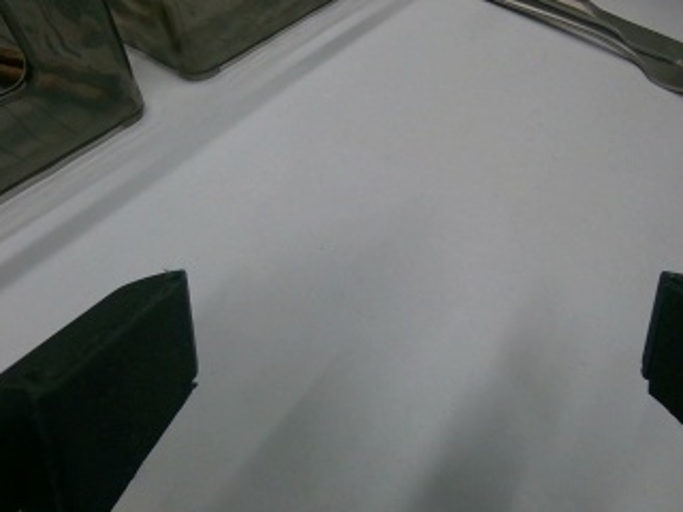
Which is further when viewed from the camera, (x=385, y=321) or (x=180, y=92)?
(x=180, y=92)

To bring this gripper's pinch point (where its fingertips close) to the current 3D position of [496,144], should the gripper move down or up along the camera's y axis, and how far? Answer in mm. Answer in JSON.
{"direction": "up", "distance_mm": 55}

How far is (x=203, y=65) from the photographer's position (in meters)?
0.207

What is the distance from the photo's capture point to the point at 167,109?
0.201 metres

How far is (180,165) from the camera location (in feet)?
0.599

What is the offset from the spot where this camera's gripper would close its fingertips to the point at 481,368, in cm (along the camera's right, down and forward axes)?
(2.3, 2.6, 2.4)

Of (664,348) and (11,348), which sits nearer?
(664,348)

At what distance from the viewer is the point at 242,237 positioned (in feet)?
0.534

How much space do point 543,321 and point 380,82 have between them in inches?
5.20

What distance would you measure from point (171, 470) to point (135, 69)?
0.176m

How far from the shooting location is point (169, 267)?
156 millimetres

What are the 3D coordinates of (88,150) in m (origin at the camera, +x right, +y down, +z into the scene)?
(-0.097, -0.041, 0.186)

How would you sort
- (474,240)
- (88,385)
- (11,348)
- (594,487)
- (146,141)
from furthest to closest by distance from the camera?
(146,141)
(474,240)
(11,348)
(594,487)
(88,385)

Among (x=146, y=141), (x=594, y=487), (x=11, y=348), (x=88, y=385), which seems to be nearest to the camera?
(x=88, y=385)

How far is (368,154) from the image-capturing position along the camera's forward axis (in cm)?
18.7

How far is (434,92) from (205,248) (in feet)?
0.413

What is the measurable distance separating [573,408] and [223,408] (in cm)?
9.9

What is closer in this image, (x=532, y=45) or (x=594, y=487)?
(x=594, y=487)

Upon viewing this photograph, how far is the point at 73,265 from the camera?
15.6 cm

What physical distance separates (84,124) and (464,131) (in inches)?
5.87

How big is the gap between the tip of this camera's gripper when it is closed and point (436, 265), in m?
0.047

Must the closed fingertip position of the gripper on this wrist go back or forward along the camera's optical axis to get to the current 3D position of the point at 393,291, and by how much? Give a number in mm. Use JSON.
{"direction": "forward", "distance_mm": 39}

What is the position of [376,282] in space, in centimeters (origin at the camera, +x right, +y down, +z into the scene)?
(1.2, 0.9, 15.3)

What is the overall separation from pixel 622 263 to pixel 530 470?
83 millimetres

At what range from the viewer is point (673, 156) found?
7.47 inches

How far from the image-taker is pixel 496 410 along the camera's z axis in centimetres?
12.9

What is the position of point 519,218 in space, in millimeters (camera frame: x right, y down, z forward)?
(67, -14, 169)
